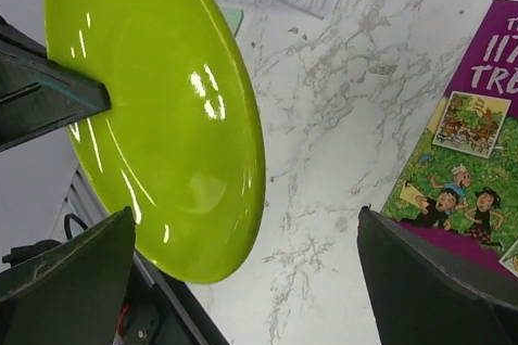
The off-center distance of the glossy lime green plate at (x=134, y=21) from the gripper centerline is 48 millimeters left.
